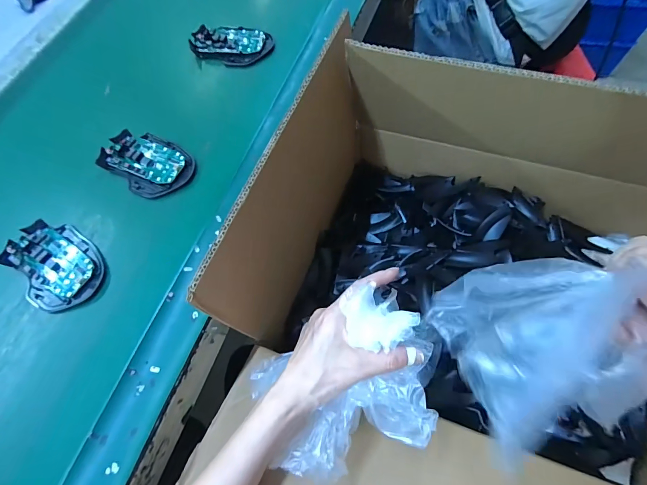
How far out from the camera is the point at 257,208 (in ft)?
1.42

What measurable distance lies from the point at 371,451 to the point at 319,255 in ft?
0.89

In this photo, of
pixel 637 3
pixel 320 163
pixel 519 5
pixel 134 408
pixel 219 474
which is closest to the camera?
pixel 219 474

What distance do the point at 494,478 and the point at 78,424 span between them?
14.79 inches

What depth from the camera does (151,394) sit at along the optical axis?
0.961ft

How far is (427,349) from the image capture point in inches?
11.83

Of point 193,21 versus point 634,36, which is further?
point 634,36

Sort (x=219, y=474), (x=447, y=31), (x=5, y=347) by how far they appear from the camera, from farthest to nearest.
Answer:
1. (x=447, y=31)
2. (x=5, y=347)
3. (x=219, y=474)

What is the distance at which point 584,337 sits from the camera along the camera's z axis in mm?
202

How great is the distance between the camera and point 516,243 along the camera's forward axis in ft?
1.59

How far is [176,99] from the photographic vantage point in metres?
0.80

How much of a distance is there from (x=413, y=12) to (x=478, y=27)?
0.482 feet

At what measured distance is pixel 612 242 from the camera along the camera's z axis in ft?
1.74

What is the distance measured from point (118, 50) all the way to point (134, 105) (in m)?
0.10

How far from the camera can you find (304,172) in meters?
0.48

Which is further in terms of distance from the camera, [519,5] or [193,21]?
[193,21]

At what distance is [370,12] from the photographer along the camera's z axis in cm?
53.0

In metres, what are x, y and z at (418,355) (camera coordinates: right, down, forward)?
(0.079, 0.094, 0.282)

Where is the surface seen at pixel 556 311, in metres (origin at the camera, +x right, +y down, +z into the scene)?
(0.147, 0.044, 0.213)

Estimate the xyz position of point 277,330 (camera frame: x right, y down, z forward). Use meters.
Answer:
(-0.063, 0.120, 0.464)

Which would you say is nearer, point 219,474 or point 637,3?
point 219,474

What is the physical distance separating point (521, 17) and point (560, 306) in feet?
2.12

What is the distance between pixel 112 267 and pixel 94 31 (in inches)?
19.46
